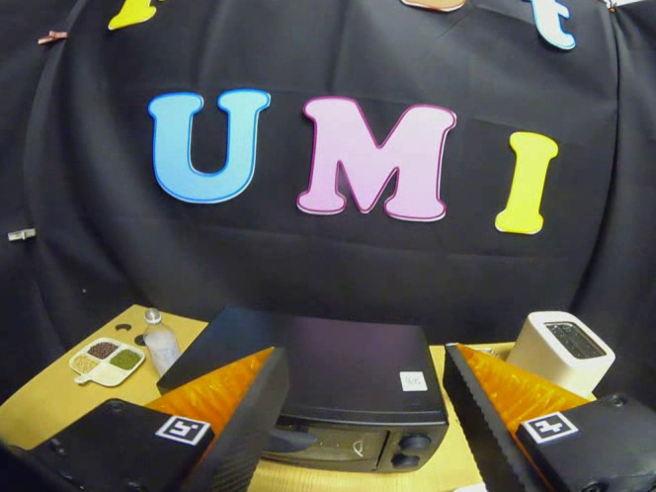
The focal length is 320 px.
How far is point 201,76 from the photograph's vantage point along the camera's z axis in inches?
25.45

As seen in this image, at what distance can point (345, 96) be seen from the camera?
655 millimetres

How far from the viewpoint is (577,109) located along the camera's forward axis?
24.21 inches

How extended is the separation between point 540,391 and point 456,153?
0.712m

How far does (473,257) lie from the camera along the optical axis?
0.767 meters

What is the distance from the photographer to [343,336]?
44.8 centimetres

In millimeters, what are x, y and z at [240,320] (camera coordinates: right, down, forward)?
(-138, 134, 483)

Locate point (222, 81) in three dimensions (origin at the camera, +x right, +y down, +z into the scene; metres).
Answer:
(-0.266, -0.440, 0.652)

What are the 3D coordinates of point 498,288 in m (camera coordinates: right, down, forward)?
(0.462, 0.144, 0.795)

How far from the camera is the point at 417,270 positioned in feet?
2.579

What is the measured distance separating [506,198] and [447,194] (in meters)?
0.163

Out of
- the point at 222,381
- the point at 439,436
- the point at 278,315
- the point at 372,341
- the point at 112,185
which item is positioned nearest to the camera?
the point at 222,381

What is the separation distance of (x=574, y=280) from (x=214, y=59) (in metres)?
1.239

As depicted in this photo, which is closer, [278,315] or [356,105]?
[278,315]

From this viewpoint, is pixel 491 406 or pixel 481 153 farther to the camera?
pixel 481 153

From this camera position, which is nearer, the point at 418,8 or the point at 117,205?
the point at 418,8

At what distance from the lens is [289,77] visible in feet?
2.117

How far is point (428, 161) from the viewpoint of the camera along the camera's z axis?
0.694 metres

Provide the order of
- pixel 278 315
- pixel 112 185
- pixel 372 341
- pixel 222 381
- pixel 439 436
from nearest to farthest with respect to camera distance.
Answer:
pixel 222 381 → pixel 439 436 → pixel 372 341 → pixel 278 315 → pixel 112 185

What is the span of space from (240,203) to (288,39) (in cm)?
47.1

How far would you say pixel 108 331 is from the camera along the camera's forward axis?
2.230ft

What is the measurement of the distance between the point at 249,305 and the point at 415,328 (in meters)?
0.514

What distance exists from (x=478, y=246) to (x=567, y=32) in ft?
2.646
